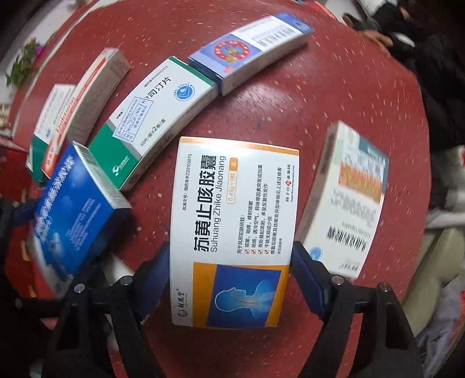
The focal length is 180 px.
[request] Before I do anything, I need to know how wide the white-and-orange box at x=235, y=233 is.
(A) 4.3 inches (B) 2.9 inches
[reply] (B)
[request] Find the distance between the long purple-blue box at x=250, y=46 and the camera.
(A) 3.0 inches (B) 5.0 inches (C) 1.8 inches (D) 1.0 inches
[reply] (B)
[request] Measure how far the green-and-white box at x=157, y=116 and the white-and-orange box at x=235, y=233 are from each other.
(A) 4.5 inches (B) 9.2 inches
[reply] (A)
